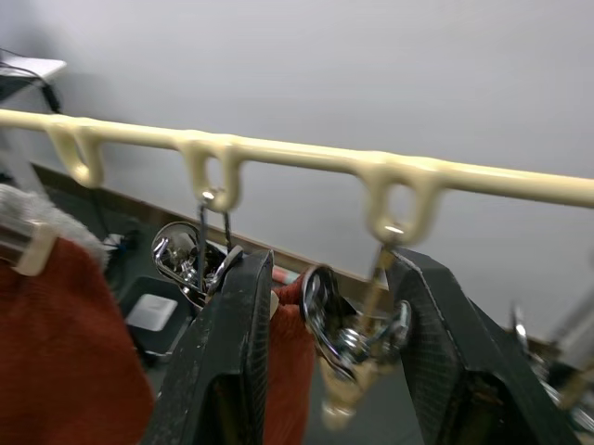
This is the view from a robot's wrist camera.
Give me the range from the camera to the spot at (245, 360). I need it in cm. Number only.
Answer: 6.2
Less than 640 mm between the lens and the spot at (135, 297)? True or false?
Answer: False.
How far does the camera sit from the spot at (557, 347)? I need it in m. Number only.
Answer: 0.912
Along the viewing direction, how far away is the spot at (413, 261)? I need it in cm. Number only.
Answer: 8.5
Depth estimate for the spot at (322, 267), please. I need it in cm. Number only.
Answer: 11.2
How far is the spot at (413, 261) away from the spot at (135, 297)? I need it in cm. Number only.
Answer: 99.9
